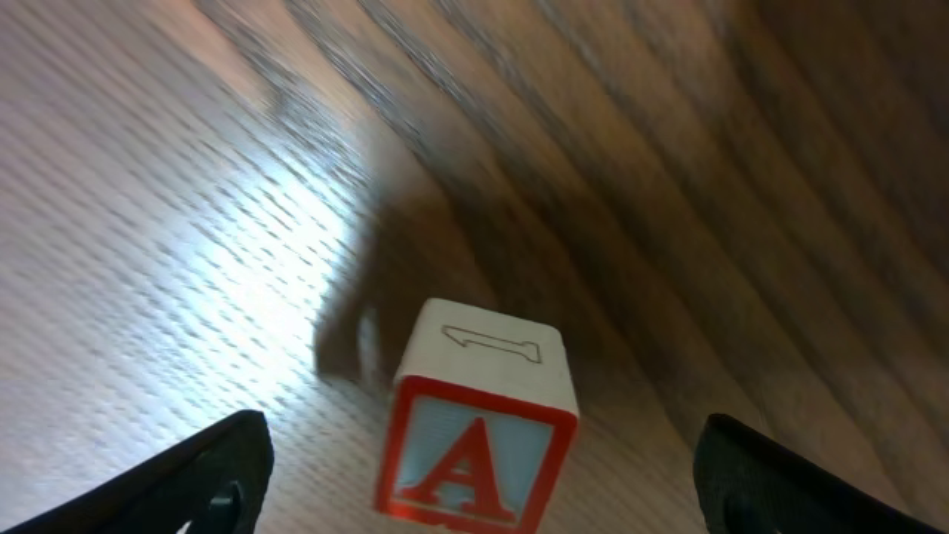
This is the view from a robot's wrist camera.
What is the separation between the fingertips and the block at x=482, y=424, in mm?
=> That's about 19 millimeters.
